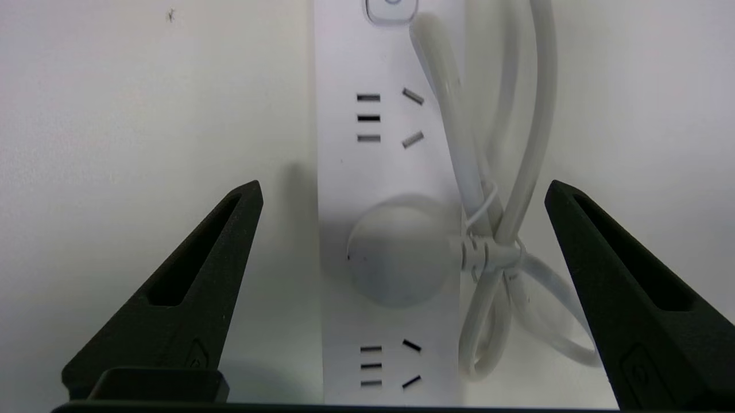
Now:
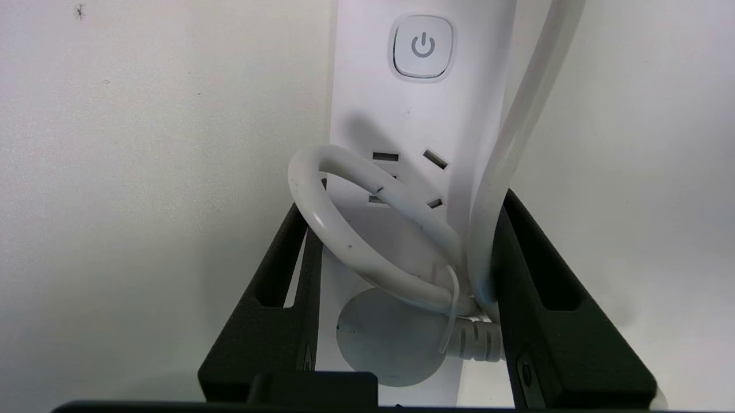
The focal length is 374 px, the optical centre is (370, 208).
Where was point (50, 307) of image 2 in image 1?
[95, 286]
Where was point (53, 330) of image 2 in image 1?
[94, 310]
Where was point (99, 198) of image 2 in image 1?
[159, 183]
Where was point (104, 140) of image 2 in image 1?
[172, 130]
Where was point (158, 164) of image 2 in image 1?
[219, 155]
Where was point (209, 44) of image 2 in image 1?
[280, 52]
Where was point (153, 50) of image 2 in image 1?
[230, 53]
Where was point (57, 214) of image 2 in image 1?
[118, 195]
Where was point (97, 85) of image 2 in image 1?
[174, 80]
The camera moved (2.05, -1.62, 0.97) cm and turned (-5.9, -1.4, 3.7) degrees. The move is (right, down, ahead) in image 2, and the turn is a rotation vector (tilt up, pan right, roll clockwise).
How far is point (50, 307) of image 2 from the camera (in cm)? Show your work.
Same point in image 1: (95, 286)
Lens distortion: small
With the camera's turn undone = (95, 286) rotated by (5.9, 1.4, -3.7) degrees = (118, 262)
Shift in x = 118 - 50 = 68 px
Pixels from centre = 118 - 370 = -252 px
Depth = (focal length * move right - pixels from centre * move ahead) / shift = (374 * 2.05 - (-252) * 0.97) / 68 = (766.7 - (-244.44)) / 68 = 1011.14 / 68 = 14.9 cm
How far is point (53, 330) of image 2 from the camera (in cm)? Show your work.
Same point in image 1: (94, 310)
Lens distortion: small
With the camera's turn undone = (94, 310) rotated by (5.9, 1.4, -3.7) degrees = (120, 285)
Shift in x = 120 - 53 = 67 px
Pixels from centre = 120 - 370 = -250 px
Depth = (focal length * move right - pixels from centre * move ahead) / shift = (374 * 2.05 - (-250) * 0.97) / 67 = (766.7 - (-242.5)) / 67 = 1009.2 / 67 = 15.1 cm
